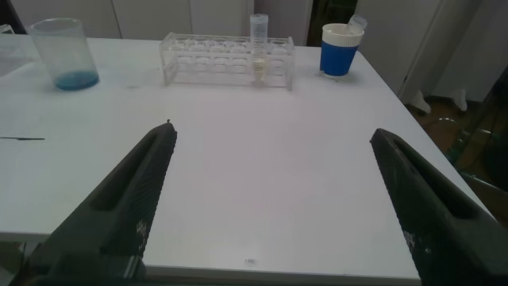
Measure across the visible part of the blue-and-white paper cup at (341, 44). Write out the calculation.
Actual size ≈ 9.9 cm
Opposite edges: (340, 75), (343, 24)
Size in the image = √((343 − 340)² + (75 − 24)²) = 51 px
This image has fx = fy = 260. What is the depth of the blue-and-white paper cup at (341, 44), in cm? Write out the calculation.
Depth = focal length × actual size / size in the image = 260 × 9.9 / 51 = 50.5 cm
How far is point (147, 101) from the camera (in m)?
0.44
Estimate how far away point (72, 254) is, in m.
0.06
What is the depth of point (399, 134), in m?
0.39
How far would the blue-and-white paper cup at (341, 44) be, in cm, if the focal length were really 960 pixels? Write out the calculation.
Depth = focal length × actual size / size in the image = 960 × 9.9 / 51 = 186.4 cm
